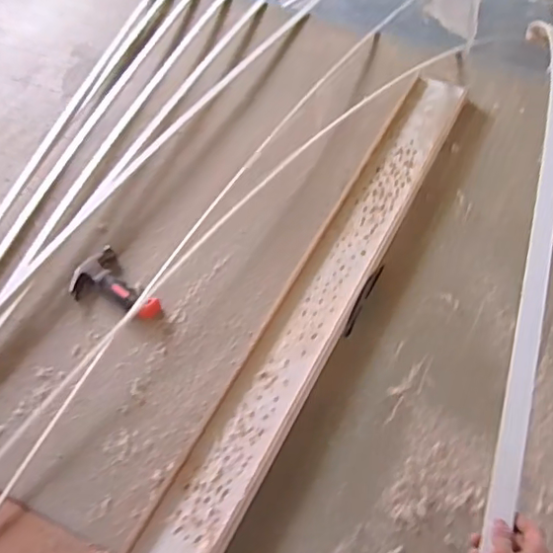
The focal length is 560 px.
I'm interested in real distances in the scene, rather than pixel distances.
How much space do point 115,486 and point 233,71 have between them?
929 mm

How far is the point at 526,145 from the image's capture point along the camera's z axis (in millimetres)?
1136

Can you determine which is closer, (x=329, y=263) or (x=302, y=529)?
(x=302, y=529)

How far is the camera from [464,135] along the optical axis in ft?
3.774

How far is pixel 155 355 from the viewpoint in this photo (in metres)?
0.860

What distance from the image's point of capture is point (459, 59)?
1.286m

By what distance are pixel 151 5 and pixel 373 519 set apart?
1.293 meters

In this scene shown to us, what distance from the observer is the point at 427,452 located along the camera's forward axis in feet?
2.432

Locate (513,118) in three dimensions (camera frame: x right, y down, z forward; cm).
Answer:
(46.6, -30.1, 118.3)

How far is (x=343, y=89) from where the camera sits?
1224 millimetres

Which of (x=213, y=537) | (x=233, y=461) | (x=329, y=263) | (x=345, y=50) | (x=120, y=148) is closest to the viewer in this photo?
(x=213, y=537)

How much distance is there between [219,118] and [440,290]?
574 mm

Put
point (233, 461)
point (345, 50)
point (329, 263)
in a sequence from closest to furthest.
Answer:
point (233, 461) → point (329, 263) → point (345, 50)

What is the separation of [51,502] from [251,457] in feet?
0.915

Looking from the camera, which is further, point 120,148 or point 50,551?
point 120,148

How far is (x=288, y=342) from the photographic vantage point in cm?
84.3

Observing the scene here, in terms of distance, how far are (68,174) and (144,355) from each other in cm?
41.7

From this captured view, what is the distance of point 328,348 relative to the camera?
2.757 feet

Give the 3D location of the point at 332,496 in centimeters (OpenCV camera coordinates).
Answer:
(7.5, 29.5, 71.1)

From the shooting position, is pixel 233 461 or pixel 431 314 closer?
pixel 233 461

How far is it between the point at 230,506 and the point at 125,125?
792 millimetres

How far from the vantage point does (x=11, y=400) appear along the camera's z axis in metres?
0.820

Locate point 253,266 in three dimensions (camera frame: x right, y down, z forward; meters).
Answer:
(-0.039, -0.012, 0.957)
